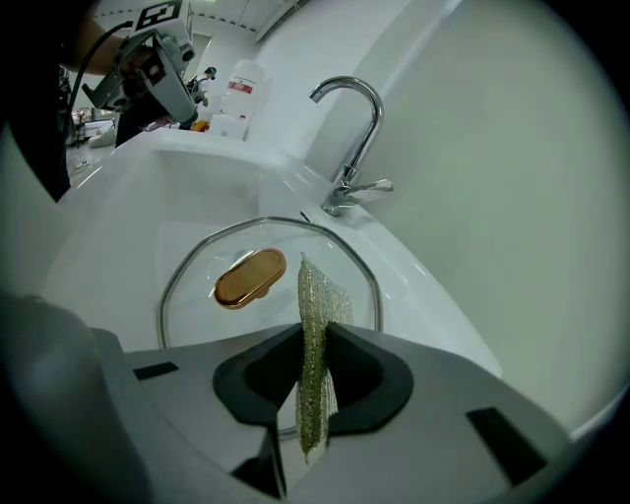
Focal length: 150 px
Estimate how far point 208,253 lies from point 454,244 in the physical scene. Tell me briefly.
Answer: Just about 0.573 m.
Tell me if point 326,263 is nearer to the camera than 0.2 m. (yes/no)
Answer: no
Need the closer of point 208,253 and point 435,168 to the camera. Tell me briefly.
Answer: Pretty sure it's point 208,253.
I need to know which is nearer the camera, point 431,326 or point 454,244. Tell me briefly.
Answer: Pretty sure it's point 431,326.
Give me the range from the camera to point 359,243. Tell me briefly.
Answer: 0.286 m or so.
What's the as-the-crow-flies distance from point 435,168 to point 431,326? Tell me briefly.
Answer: My estimate is 0.396 m.
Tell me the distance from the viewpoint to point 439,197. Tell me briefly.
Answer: The depth is 0.320 m.
